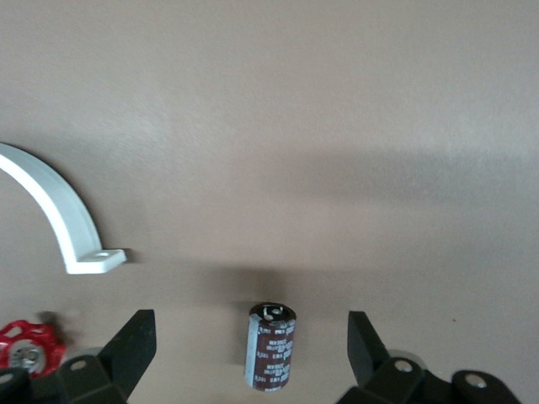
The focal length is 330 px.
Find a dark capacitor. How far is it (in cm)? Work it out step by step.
Pixel: (271, 347)
Opposite edges: (246, 345), (292, 349)
Apparent size = sqrt((292 - 246)^2 + (349 - 345)^2) = 46 px
Physical size: about 2.9 cm
Distance = focal length * physical size / apparent size = 330 * 2.9 / 46 = 20.8 cm
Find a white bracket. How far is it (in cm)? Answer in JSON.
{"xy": [59, 211], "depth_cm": 19.4}
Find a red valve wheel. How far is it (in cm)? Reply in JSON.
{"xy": [29, 345], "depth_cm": 20.9}
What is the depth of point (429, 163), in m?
0.206
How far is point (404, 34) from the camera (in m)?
0.194
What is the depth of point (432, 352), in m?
0.226
